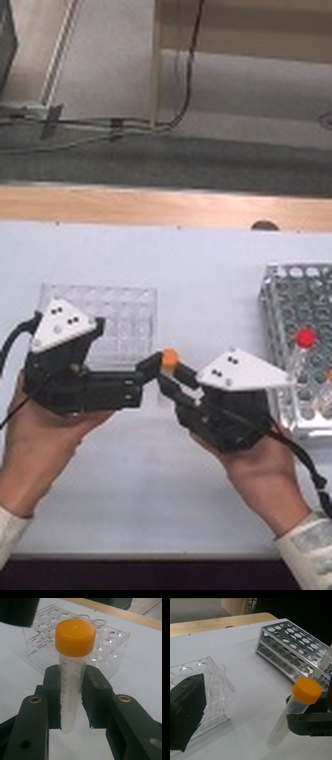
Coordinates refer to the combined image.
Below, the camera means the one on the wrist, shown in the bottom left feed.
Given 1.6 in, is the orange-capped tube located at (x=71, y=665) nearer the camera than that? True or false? False.
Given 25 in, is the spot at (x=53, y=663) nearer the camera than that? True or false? True.
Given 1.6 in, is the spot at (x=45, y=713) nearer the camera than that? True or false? False.
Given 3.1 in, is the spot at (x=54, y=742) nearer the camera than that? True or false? False.
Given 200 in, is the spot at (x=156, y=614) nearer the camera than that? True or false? True.
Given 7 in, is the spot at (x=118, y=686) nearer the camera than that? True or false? False.
